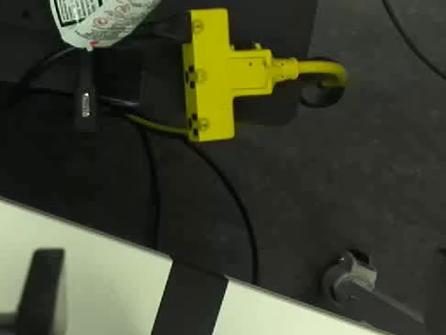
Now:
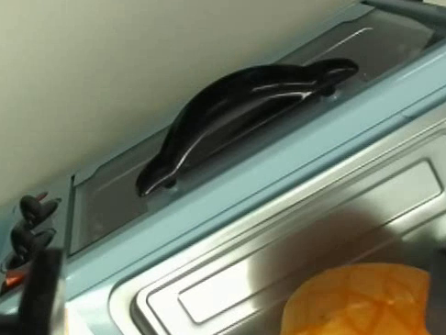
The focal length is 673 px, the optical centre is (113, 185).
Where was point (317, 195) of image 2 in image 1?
out of view
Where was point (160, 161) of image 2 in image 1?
out of view
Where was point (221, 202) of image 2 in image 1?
out of view
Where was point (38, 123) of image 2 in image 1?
out of view
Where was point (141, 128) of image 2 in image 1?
out of view
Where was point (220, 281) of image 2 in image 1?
out of view
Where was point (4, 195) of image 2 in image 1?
out of view
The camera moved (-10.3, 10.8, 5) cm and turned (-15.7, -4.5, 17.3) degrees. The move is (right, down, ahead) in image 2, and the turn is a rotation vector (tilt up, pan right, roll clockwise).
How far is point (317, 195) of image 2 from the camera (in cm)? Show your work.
Same point in image 1: out of view, so can't triangulate
Depth ≈ 36.1 cm
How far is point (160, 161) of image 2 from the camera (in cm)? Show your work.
Same point in image 1: out of view, so can't triangulate
Depth ≈ 37.7 cm
